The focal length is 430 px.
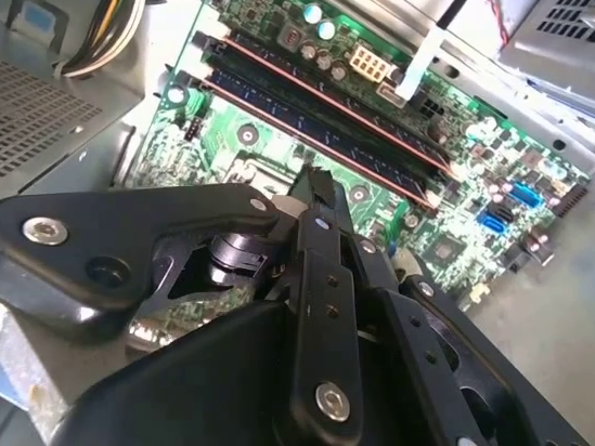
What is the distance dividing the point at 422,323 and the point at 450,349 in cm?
1.8

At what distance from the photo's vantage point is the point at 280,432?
0.202 feet

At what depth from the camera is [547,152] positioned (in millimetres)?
247

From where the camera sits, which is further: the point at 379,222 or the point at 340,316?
the point at 379,222

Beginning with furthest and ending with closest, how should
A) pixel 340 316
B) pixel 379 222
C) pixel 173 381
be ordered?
pixel 379 222, pixel 340 316, pixel 173 381

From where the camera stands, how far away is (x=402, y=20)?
223 millimetres

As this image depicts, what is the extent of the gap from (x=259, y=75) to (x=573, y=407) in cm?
23.3

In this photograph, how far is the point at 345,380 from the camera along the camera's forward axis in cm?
6.8

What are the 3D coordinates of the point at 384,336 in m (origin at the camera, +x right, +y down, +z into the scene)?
(0.018, 0.024, 0.090)

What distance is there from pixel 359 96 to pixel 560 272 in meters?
0.16

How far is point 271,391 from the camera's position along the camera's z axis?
0.224 feet

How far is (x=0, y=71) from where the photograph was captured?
18.4 cm

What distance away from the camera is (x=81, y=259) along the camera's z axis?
0.07 meters

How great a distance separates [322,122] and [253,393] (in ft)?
0.60

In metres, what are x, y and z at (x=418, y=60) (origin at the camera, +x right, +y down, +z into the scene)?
(0.059, -0.079, 0.205)

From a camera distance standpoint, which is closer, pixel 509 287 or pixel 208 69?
pixel 208 69

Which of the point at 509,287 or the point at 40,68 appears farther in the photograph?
the point at 509,287

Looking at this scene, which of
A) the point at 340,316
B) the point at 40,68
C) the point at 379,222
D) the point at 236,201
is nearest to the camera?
the point at 340,316

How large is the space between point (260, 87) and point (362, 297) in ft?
0.50

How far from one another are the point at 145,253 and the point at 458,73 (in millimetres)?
217

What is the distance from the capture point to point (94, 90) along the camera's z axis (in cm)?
21.5

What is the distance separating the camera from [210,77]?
20.6 cm

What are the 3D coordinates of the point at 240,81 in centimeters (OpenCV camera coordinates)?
(-2.9, -7.1, 21.3)
